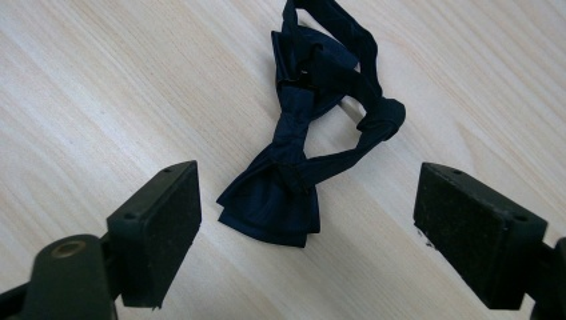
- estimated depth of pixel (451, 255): 0.081 m
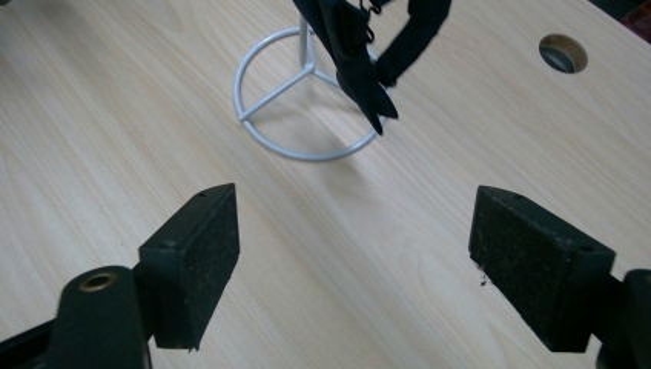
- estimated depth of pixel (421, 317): 0.238 m
